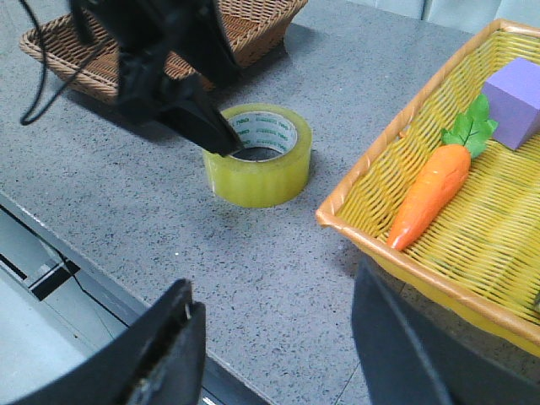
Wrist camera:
> Which lateral side of the fingertips, as seen in the photo, is the purple box at 510,89 on?
right
> Answer up or down. In the frame, which way is the purple box at 510,89 from the tape?
up
> If we want the gripper farther from the toy carrot, do we nudge it right or left?
left
> If the robot picked up the tape, which horizontal direction would it need to carry it to reach the toy carrot?
right
